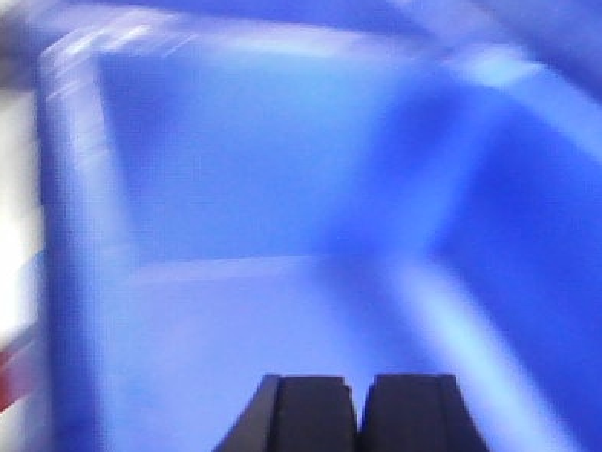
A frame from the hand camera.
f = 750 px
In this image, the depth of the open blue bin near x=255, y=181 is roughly 53 centimeters.
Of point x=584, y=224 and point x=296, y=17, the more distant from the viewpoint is point x=296, y=17.
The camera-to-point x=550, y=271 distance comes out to 51 centimeters.
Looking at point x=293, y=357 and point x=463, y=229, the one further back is point x=463, y=229.
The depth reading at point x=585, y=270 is 48 centimeters.
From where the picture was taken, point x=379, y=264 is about 59 centimeters away.
